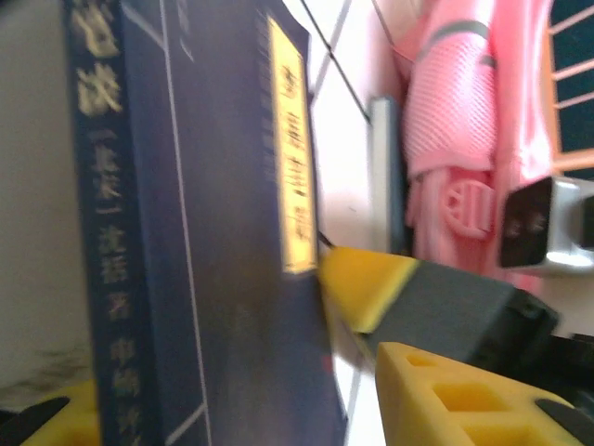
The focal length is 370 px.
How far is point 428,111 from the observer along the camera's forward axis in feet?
0.71

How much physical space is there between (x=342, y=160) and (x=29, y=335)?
0.534 feet

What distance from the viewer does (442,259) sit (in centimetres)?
21.4

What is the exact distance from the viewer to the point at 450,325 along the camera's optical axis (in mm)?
127

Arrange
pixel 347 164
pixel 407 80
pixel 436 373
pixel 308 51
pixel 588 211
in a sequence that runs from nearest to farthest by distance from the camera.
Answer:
pixel 436 373, pixel 588 211, pixel 308 51, pixel 347 164, pixel 407 80

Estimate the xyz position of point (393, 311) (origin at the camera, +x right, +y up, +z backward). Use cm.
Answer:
(3.5, -3.1, -13.0)

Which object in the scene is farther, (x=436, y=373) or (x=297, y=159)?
(x=297, y=159)

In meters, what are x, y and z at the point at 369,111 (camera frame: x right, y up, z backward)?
(0.049, 0.075, -0.240)

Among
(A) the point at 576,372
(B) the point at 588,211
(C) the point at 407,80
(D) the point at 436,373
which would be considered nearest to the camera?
(D) the point at 436,373

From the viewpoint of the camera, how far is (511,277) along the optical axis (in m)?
0.20

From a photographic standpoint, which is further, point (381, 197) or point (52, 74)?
point (381, 197)

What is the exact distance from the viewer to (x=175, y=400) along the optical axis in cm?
6.3

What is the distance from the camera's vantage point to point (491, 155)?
22.2 cm

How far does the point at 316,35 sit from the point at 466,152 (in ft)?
0.35

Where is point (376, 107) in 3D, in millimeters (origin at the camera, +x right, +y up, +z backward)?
(52, 76, -237)

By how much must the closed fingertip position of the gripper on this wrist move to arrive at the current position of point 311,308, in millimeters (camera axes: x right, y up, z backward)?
(5, 1, -52)

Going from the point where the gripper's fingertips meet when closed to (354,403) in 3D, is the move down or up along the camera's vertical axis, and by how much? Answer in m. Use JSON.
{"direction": "down", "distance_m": 0.059}

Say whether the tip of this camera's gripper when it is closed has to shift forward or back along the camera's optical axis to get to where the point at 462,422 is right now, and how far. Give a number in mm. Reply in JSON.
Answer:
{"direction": "back", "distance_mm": 35}

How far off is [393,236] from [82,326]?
0.17 metres

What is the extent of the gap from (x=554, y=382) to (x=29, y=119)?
167 mm

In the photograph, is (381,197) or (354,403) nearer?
(354,403)

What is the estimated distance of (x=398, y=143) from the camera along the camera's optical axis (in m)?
0.23

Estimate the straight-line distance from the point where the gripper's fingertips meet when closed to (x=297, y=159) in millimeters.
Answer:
77

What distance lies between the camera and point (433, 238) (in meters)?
0.21

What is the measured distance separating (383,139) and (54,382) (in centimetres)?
20.5

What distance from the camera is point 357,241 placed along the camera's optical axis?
0.21m

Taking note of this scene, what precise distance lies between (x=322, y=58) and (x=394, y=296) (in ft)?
0.44
